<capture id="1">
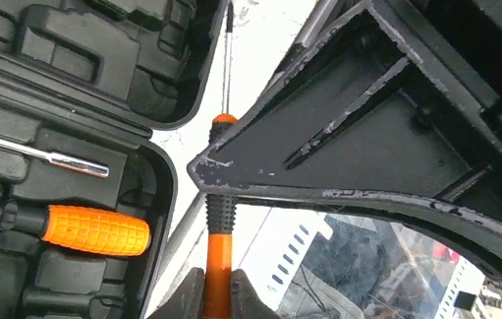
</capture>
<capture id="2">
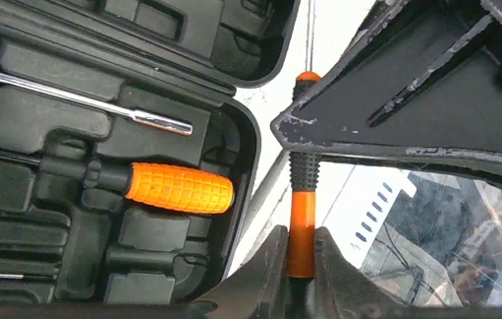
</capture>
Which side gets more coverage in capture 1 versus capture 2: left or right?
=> Right.
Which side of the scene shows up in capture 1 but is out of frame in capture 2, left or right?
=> Right.
